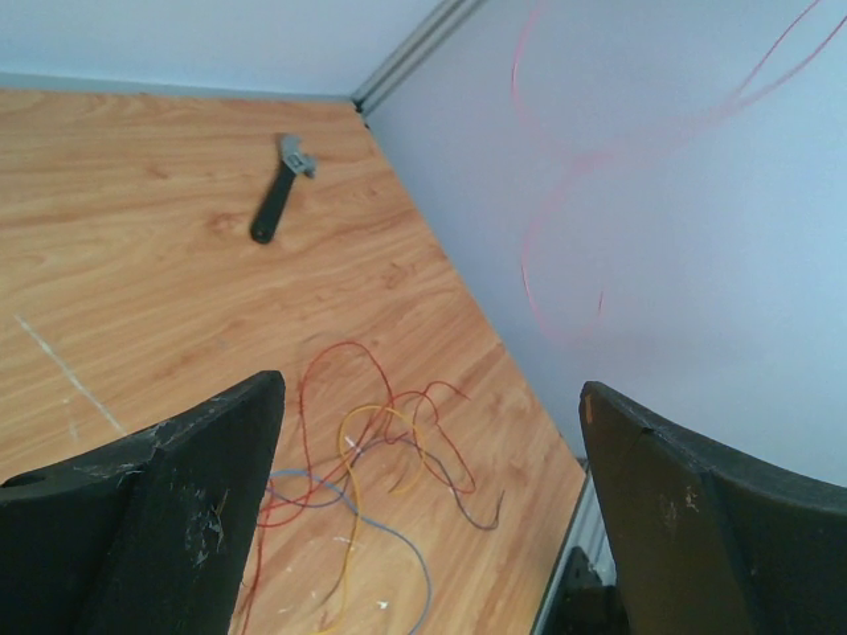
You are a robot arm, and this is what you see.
**For alignment with the thin white scrap at (x=24, y=324), what lateral step should the arm take (millimeters)?**
Left: 280 mm.

**Would the gripper still be short of the thin white scrap at (x=24, y=324) after advancing 60 mm in the direction it points? (yes/no)**
Yes.

